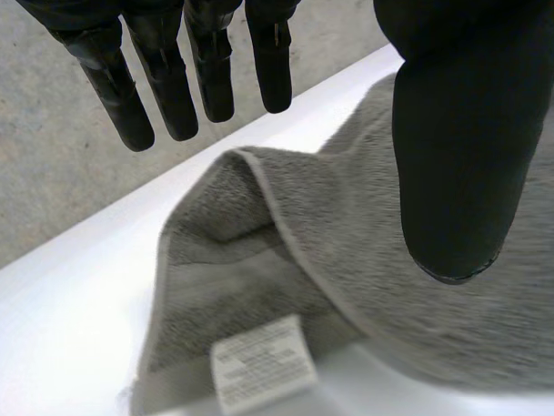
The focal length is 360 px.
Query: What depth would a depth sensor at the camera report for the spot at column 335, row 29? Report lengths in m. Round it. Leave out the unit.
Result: 0.75
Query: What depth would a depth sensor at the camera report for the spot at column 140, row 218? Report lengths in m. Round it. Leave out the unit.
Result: 0.47
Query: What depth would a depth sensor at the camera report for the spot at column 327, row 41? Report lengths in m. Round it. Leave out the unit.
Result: 0.75
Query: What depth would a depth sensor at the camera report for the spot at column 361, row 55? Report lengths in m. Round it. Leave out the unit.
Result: 0.80
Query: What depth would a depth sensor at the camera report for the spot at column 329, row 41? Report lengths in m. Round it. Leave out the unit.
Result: 0.75
